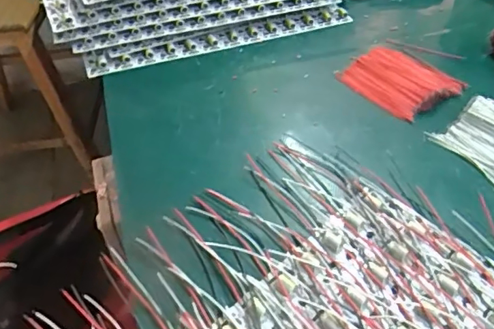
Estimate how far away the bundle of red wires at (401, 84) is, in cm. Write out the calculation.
Edge pixels: (336, 76), (465, 86)
True size ≈ 12.3 cm
Size in pixels = √((465 - 336)² + (86 - 76)²) = 129 px
Focal length ≈ 510 px
Distance from the camera = focal length · true size / size in pixels = 510 · 12.3 / 129 = 48.6 cm
